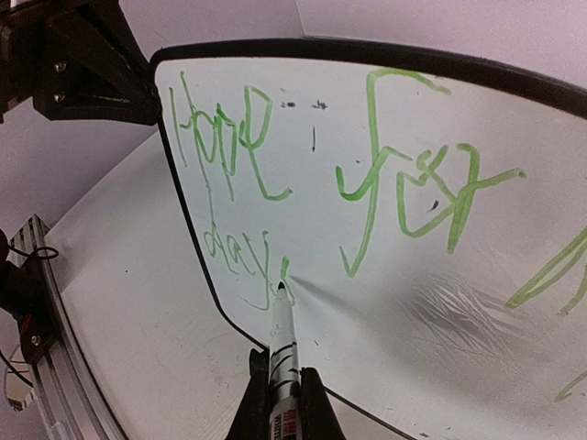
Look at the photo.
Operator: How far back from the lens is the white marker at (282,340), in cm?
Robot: Roughly 11.1 cm
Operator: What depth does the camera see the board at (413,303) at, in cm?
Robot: Roughly 11.0 cm
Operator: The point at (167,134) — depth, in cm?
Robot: Roughly 15.9 cm
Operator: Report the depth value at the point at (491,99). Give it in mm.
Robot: Roughly 60 mm
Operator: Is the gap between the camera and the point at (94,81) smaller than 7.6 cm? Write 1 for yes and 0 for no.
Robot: 0
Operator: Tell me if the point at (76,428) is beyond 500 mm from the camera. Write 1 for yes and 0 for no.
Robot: 0
